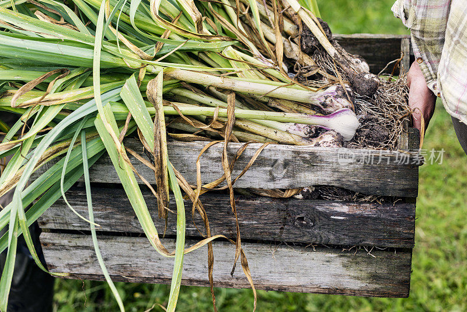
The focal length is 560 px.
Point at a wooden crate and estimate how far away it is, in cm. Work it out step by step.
Location: (264, 222)
Endpoints: (42, 242), (415, 196)
Apparent size = √((415 − 42)² + (242 − 196)²) = 376 px
Actual size ≈ 55.8 cm
Distance = focal length × actual size ÷ apparent size = 560 × 55.8 ÷ 376 = 83.1 cm
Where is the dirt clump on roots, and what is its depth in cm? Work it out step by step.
Location: (312, 39)
Endpoints: (301, 48), (328, 25)
Apparent size = √((328 − 301)² + (48 − 25)²) = 35 px
Actual size ≈ 5.9 cm
Distance = focal length × actual size ÷ apparent size = 560 × 5.9 ÷ 35 = 94.4 cm
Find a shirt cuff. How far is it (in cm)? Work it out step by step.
Location: (427, 70)
Endpoints: (412, 37), (440, 96)
Apparent size = √((440 − 412)² + (96 − 37)²) = 65 px
Actual size ≈ 9.4 cm
Distance = focal length × actual size ÷ apparent size = 560 × 9.4 ÷ 65 = 81.0 cm
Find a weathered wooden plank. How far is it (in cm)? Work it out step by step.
Location: (283, 168)
Endpoints: (44, 165), (415, 171)
Apparent size = √((415 − 44)² + (171 − 165)²) = 371 px
Actual size ≈ 51.3 cm
Distance = focal length × actual size ÷ apparent size = 560 × 51.3 ÷ 371 = 77.4 cm
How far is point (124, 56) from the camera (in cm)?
77.6
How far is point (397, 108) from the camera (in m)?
0.872
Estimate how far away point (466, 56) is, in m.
0.676
